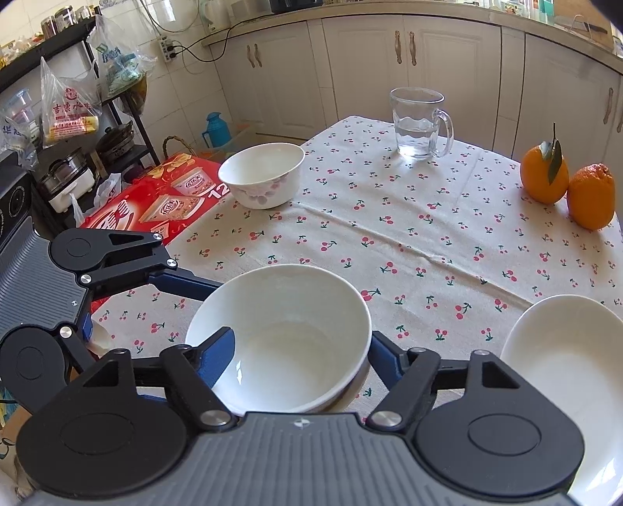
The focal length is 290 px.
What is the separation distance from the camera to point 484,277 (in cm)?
24.6

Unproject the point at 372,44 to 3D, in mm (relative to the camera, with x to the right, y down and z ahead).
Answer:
(285, -907, 898)

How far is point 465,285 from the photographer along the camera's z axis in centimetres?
24.5

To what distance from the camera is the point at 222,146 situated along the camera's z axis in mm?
1478

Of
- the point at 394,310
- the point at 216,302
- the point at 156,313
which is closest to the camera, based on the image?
the point at 216,302

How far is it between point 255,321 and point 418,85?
1168 mm

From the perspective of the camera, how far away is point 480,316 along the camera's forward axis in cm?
22.1

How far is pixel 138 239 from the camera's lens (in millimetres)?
187

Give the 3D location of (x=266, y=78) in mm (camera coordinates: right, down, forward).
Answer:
(-201, -1052, 1360)

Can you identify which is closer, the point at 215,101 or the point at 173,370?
the point at 173,370

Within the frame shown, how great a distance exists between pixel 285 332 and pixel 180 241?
24.8 centimetres

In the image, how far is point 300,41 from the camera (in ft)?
3.497

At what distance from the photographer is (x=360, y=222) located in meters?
0.325

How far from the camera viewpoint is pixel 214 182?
0.504 metres

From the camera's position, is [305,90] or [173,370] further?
[305,90]

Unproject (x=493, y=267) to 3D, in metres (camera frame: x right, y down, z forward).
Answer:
(0.195, 0.000, 0.251)

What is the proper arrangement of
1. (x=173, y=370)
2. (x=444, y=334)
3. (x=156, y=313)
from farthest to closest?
1. (x=156, y=313)
2. (x=444, y=334)
3. (x=173, y=370)

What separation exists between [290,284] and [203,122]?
6.061 feet

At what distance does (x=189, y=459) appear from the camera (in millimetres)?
43

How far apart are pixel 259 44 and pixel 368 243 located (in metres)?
1.490

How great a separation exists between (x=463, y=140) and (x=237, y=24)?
1.307 metres

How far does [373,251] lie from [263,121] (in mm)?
1652

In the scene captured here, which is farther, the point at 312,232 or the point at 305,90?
the point at 305,90
